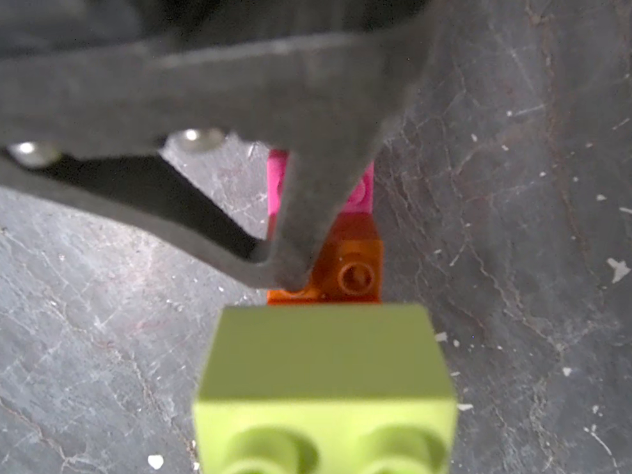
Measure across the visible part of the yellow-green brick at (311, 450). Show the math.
Real span: about 3.7 cm
Edge pixels: (198, 450), (450, 450)
Apparent span = 450 - 198 = 252 px
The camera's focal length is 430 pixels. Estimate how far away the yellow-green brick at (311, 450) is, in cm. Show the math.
Distance from the camera = focal length * real span / apparent span = 430 * 3.7 / 252 = 6.3 cm
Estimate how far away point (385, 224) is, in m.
0.153
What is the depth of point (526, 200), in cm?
15.4
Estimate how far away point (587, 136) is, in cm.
14.7
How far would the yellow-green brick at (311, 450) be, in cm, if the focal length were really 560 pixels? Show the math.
Distance from the camera = focal length * real span / apparent span = 560 * 3.7 / 252 = 8.2 cm
